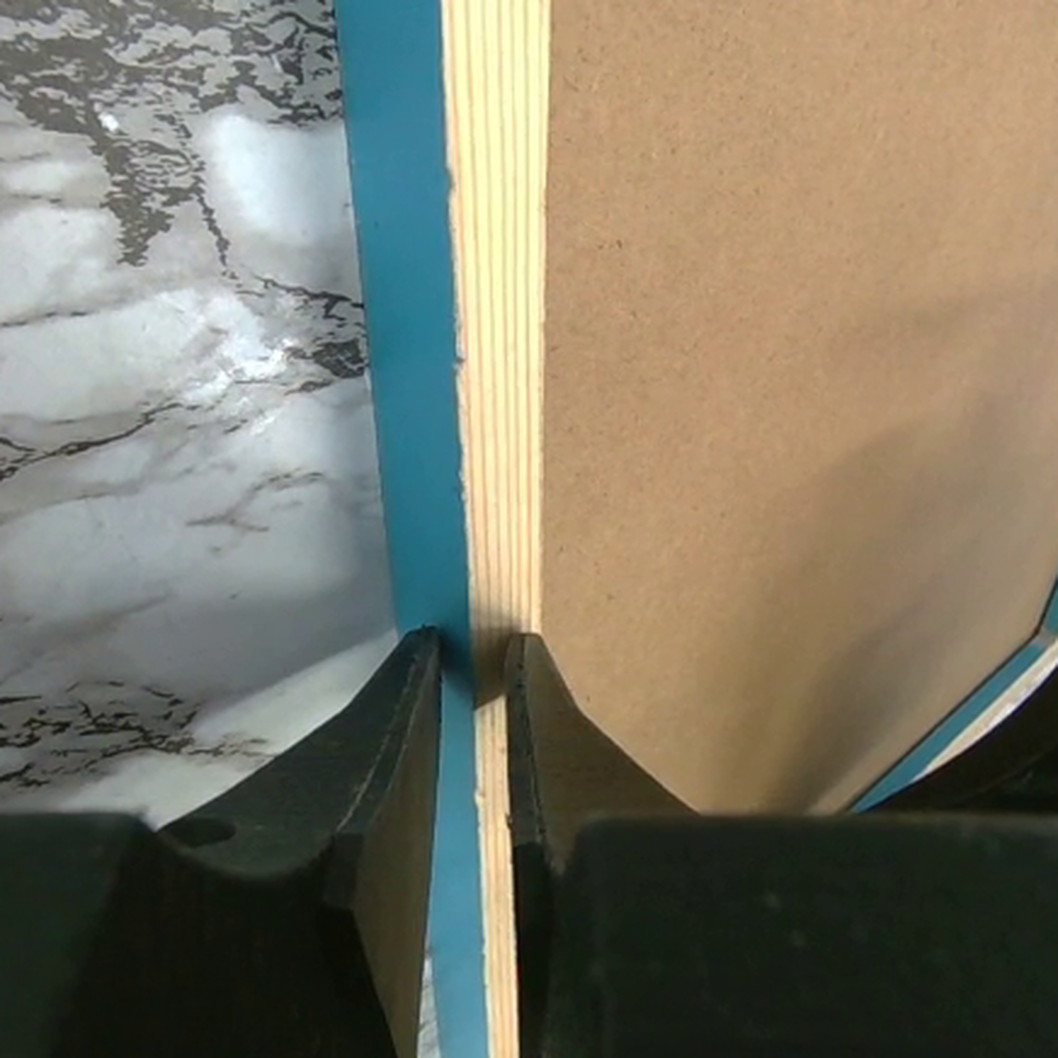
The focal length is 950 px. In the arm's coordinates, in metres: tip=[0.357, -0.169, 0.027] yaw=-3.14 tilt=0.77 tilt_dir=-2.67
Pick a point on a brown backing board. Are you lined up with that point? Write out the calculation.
Brown backing board: pixel (877, 200)
Where the gripper would land if lowered vertically: (472, 653)
Offset right in the image ≈ 0.106 m
Offset up in the image ≈ 0.054 m
Image right, in the arm's axes = (cos(yaw), sin(yaw)) = (cos(-3.14), sin(-3.14)) = (-1.000, -0.002)
Image up, in the arm's axes = (-sin(yaw), cos(yaw)) = (0.002, -1.000)
Move = offset right × image right + offset up × image up = 0.106 × (-1.000, -0.002) + 0.054 × (0.002, -1.000) = (-0.106, -0.054) m
Goal = tip + move = (0.357, -0.169) + (-0.106, -0.054) = (0.251, -0.223) m
Distance to move = √((-0.106)² + (-0.054)²) = 0.119 m
Lined up (within 0.02 m)? 0.119 ≥ 0.02, so no
